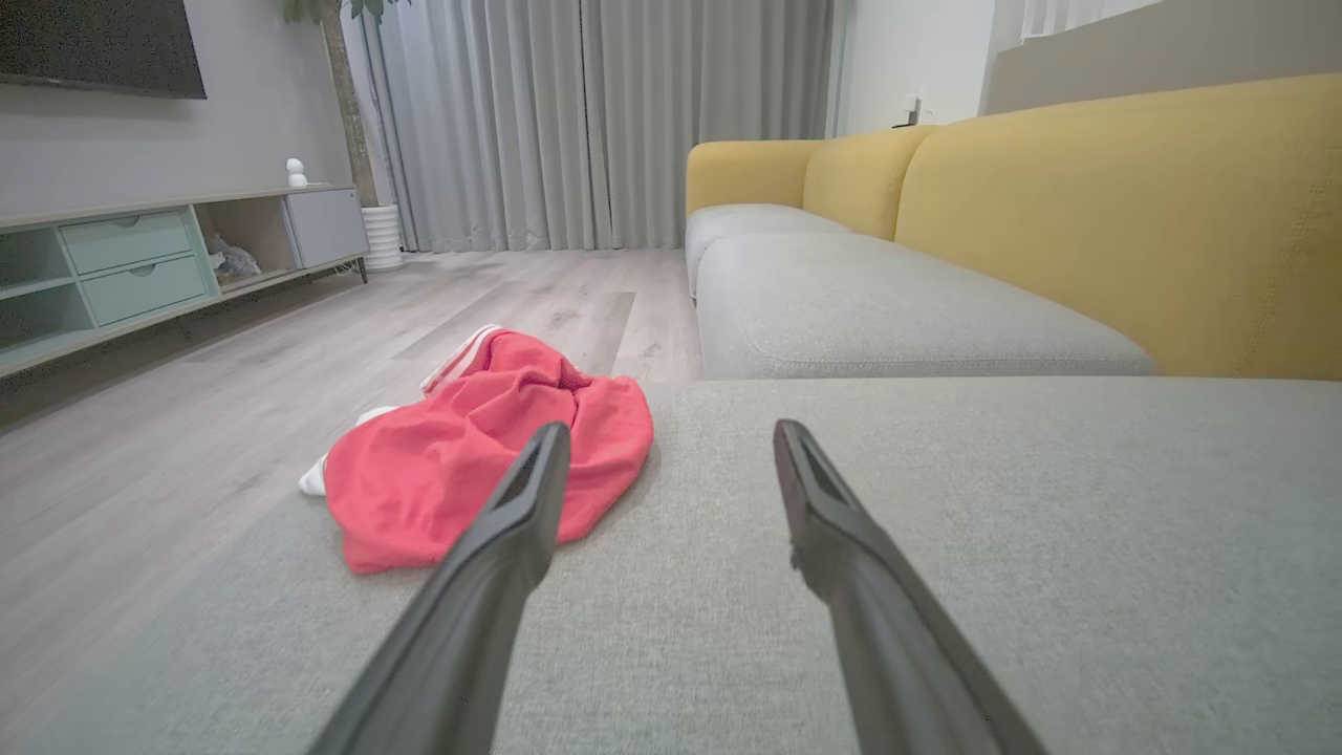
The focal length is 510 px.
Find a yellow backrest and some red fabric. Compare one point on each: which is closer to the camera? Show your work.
Yellow backrest: pixel (1144, 206), depth ≈ 71.9 cm
Red fabric: pixel (416, 465), depth ≈ 30.8 cm
Compare the depths: 30.8 < 71.9
Answer: red fabric
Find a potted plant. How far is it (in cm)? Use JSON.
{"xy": [380, 221], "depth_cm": 290.9}
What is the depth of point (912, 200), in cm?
148.6
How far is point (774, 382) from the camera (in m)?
0.46
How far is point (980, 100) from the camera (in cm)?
163.8
